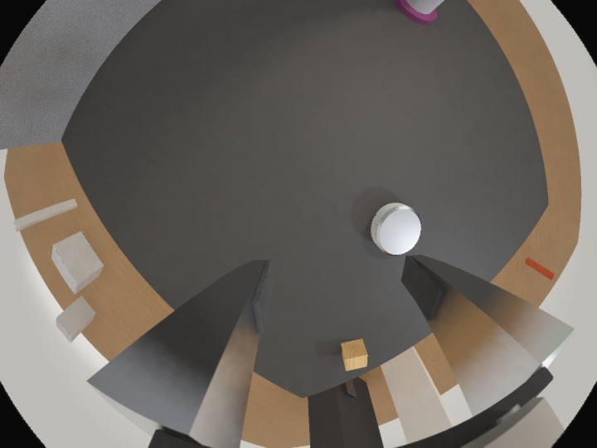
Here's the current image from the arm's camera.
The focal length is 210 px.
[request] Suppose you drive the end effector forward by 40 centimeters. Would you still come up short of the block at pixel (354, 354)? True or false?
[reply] False.
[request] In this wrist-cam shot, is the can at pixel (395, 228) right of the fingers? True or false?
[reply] True.
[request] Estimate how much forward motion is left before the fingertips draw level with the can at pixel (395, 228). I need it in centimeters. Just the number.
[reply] 20.0
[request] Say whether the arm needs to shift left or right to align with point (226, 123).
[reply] left
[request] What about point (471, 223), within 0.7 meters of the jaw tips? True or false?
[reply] True.
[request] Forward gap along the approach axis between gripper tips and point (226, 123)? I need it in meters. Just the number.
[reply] 0.225
